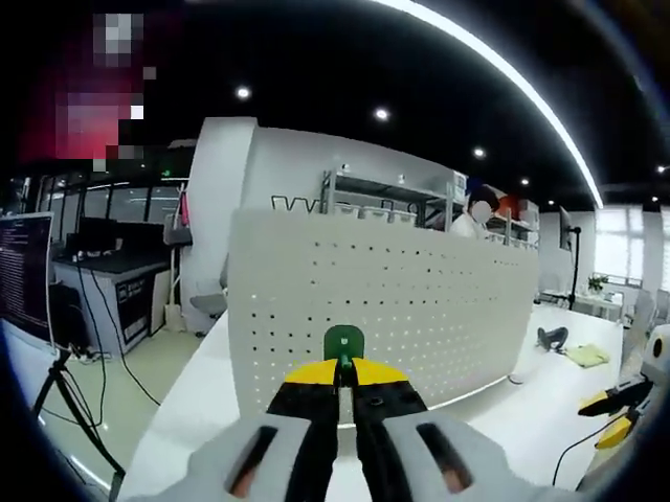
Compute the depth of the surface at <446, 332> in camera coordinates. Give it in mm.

353

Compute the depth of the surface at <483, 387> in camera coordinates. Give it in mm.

414

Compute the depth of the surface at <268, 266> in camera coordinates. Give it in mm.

275

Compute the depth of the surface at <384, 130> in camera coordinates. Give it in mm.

2801

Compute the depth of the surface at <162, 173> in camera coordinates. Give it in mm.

2441

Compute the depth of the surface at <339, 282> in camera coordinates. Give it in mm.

299

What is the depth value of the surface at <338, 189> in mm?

2628

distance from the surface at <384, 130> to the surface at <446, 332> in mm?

3175

